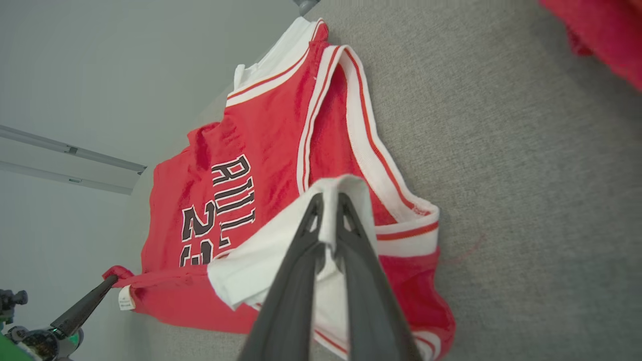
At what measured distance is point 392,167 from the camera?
149mm

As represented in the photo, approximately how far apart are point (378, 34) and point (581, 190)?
0.16 metres

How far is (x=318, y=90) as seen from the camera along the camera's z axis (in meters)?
0.20

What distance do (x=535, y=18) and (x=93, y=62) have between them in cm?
90.0

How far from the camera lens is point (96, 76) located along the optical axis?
0.67 metres

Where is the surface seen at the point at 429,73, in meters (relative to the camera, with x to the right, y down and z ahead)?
(0.069, -0.066, 0.156)

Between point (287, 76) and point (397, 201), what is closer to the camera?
point (397, 201)

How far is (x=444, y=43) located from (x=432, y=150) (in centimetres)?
7.0

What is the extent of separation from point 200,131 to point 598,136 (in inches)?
12.75

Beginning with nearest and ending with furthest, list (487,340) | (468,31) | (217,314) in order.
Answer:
(487,340), (468,31), (217,314)

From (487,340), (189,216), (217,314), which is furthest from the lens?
(189,216)

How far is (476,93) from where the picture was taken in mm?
135

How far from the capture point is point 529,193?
0.11m

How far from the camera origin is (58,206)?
2.719 ft

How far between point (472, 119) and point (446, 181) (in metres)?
0.04

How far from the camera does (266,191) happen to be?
0.711 feet

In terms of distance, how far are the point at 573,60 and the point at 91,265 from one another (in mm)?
1221

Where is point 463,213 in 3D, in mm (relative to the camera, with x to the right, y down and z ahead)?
(74, 19, 127)

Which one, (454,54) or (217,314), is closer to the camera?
(454,54)

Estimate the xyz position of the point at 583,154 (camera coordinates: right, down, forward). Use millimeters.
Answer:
(113, -10, 102)

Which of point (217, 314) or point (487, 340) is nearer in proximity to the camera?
point (487, 340)

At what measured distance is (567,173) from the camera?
4.11 inches

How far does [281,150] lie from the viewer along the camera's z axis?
0.22 metres
